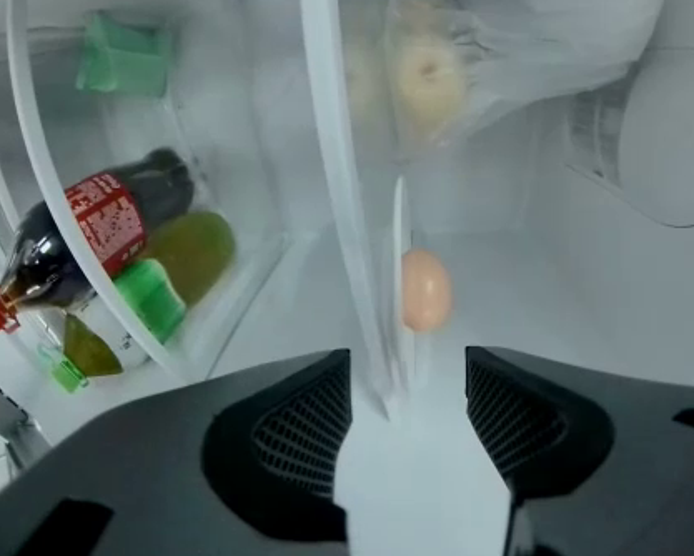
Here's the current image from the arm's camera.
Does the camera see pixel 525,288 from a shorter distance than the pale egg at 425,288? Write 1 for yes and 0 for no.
0

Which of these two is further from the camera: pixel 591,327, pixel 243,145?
Pixel 243,145

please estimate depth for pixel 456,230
14.5 inches

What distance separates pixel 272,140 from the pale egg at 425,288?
12.4 inches

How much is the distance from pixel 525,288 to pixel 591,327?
3.5 inches

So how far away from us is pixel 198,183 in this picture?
14.7 inches

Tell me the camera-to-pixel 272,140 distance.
13.1 inches

